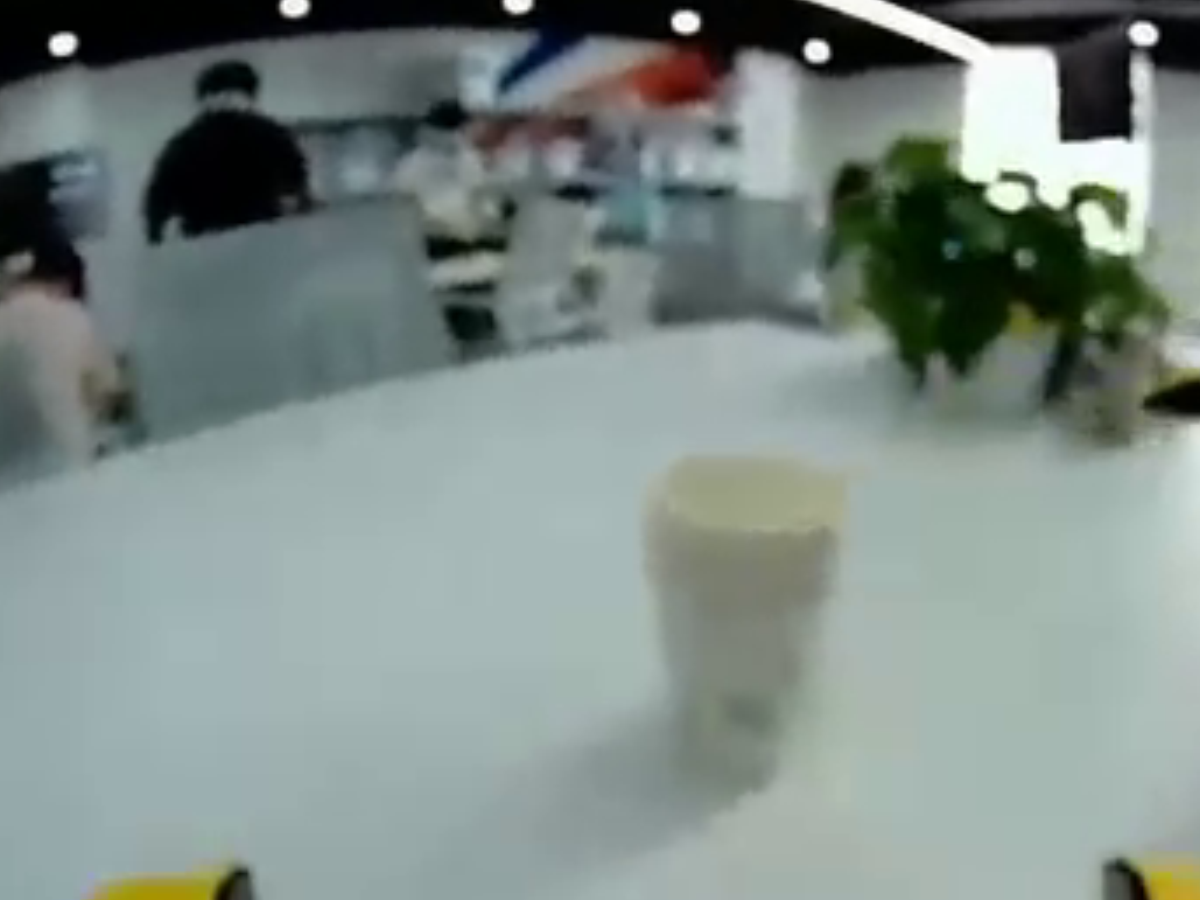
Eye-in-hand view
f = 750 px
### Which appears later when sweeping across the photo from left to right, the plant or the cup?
the plant

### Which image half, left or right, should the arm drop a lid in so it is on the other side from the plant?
left

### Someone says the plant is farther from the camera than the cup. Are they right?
yes

